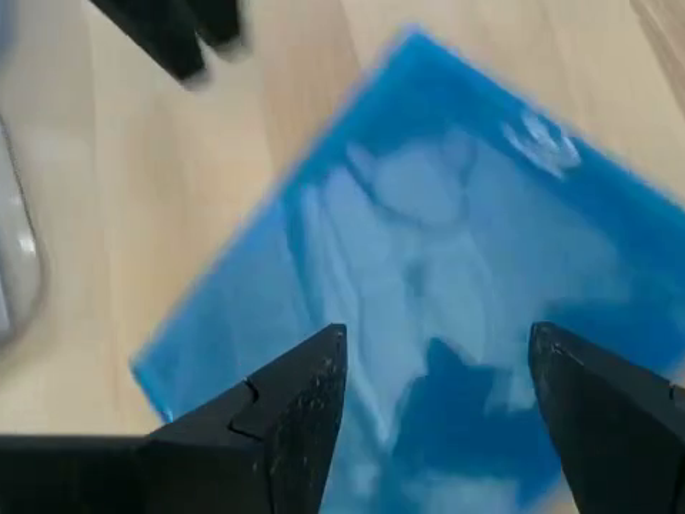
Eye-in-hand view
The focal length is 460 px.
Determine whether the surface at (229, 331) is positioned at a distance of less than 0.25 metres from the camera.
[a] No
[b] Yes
[b]
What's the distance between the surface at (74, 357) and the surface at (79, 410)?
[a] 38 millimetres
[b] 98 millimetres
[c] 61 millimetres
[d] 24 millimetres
[d]
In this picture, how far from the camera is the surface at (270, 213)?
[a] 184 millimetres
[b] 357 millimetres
[a]
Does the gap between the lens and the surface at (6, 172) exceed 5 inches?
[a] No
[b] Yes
[b]
